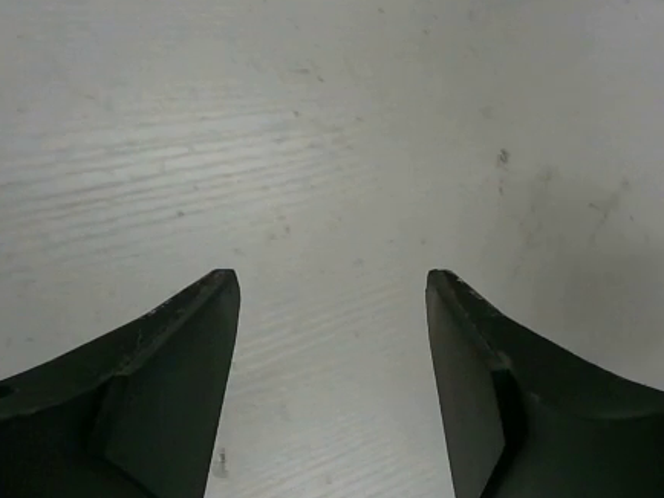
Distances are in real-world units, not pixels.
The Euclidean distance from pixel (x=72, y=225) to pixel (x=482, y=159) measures 196 millimetres.
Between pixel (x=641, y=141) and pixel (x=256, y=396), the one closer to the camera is pixel (x=256, y=396).
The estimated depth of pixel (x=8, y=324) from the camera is 199 millimetres.
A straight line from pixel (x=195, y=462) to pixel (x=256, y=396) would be 118 millimetres long.
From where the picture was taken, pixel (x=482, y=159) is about 303 millimetres away.
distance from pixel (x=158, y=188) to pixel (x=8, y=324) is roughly 68 millimetres
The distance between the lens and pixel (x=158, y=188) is 226 millimetres.
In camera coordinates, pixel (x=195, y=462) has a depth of 117 millimetres.
